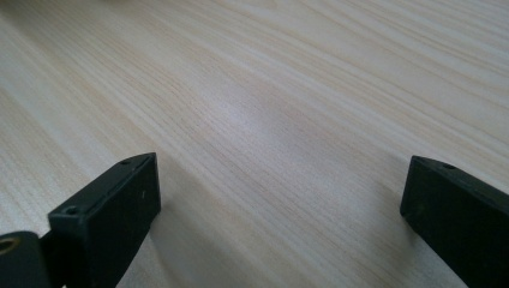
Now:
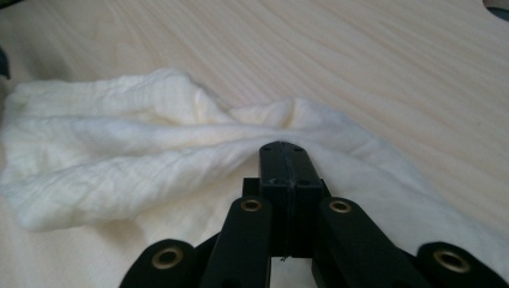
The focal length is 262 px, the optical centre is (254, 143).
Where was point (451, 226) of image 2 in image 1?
out of view
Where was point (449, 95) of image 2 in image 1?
out of view
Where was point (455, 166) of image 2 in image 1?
out of view
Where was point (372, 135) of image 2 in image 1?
out of view
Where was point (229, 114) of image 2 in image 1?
out of view
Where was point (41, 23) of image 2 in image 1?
out of view
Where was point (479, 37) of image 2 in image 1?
out of view
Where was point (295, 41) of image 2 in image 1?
out of view
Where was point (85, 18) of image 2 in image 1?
out of view
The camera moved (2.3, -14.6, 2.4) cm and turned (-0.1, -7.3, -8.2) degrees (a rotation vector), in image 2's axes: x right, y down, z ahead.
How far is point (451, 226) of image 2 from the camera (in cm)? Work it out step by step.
In image 1: out of view, so can't triangulate
Depth ≈ 10.7 cm
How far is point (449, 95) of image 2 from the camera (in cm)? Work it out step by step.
In image 1: out of view, so can't triangulate
Depth ≈ 17.3 cm
